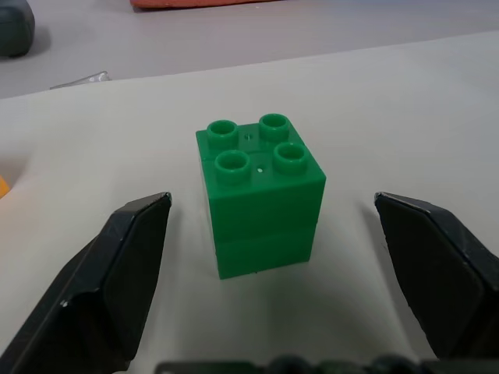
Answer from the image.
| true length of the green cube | 47 millimeters |
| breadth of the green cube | 31 millimeters |
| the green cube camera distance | 82 millimeters |
